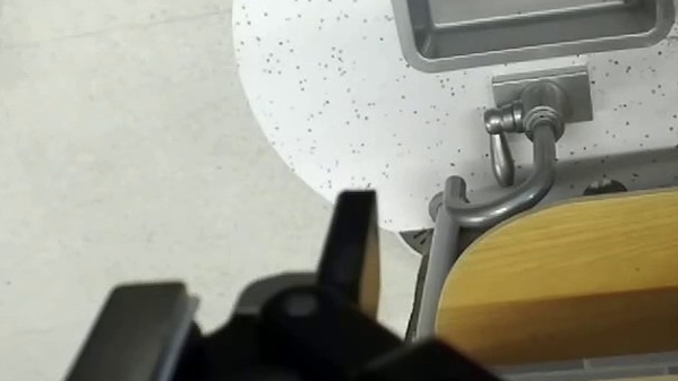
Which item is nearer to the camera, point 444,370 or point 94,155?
point 444,370

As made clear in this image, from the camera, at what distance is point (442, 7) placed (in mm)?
805

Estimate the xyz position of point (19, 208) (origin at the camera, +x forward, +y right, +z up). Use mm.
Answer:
(1728, -606, -30)

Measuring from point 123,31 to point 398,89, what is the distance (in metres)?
0.82

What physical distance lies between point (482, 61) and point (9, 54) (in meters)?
1.08

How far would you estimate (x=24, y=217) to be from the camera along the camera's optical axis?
1735mm

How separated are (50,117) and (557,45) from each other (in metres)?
1.13

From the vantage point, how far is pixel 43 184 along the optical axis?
1688mm

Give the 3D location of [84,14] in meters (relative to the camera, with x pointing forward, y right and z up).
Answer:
(1.492, -0.432, 0.307)

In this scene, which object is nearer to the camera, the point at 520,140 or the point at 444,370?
the point at 444,370

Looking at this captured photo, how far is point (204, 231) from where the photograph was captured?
5.425 feet

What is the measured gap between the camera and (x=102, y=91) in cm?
155.7

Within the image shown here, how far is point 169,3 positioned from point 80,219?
49.8 centimetres

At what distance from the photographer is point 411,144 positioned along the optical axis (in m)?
0.84

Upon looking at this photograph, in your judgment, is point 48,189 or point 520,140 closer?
point 520,140

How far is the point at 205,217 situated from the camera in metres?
1.64

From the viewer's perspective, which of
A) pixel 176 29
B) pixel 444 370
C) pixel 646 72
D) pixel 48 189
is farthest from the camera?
pixel 48 189

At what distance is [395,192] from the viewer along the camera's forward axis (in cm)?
87.0

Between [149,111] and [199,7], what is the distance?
228 millimetres

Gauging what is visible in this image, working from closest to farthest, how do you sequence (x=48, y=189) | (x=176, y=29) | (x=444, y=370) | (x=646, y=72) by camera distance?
(x=444, y=370) → (x=646, y=72) → (x=176, y=29) → (x=48, y=189)

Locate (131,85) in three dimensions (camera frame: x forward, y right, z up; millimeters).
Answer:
(1536, -361, 190)

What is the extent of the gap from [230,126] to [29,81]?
14.57 inches

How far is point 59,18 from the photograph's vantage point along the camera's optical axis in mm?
1508
